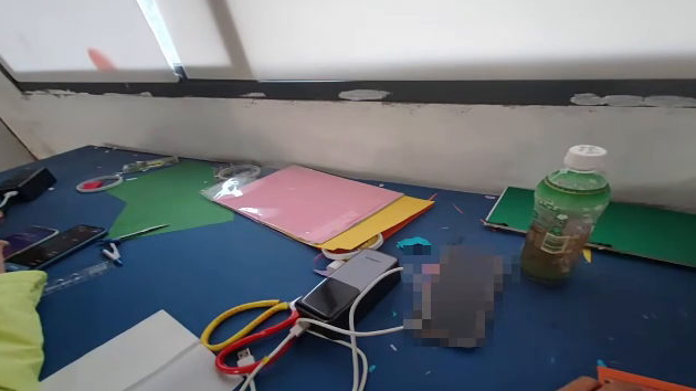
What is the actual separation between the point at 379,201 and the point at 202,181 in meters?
0.43

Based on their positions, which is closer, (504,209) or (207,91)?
(504,209)

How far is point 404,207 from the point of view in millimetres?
596

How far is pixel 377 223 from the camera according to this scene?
0.55 m

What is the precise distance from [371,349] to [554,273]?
0.24 m

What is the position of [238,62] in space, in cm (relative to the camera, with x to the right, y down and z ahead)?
(-22.2, -36.0, 73.7)

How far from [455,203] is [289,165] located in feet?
1.42

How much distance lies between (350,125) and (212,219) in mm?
349

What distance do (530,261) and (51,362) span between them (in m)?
0.55

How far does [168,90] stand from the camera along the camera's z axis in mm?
902

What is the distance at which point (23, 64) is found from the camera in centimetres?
131.7

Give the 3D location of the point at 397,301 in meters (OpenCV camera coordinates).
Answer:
(0.061, 0.170, 0.415)

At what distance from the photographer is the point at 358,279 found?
393mm

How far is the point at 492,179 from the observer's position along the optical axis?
62.1 cm

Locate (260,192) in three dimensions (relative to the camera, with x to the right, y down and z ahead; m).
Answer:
(-0.176, -0.008, 0.720)

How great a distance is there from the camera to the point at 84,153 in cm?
120.3

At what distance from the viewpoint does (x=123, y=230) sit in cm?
64.5

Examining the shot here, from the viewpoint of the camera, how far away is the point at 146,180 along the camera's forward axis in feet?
2.84

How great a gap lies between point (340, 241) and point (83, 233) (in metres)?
0.48
